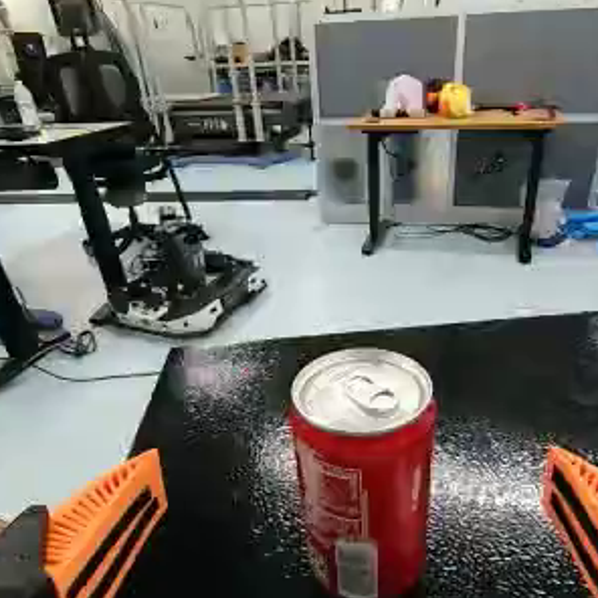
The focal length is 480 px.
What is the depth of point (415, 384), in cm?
19.1
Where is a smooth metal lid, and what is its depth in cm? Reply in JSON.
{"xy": [358, 390], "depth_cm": 18.7}
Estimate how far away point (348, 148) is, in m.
3.059
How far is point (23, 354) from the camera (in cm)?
186.7
